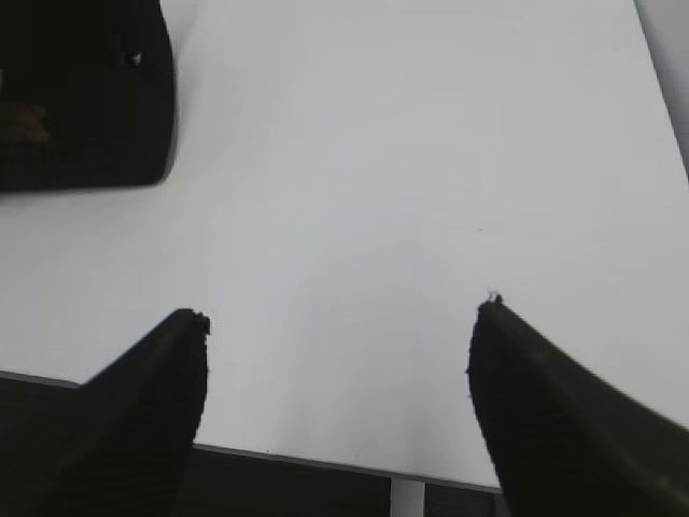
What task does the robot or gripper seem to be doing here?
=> Unclear; the gripper looks empty
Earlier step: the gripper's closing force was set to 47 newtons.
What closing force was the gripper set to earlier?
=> The gripper's closing force was set to 47 newtons.
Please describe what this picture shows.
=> Two dark gripper fingers reach over a mostly bare white tabletop, with a black object partly in view at the upper left.
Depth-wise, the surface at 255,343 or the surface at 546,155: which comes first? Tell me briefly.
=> It looks like the surface at 255,343 is nearer.
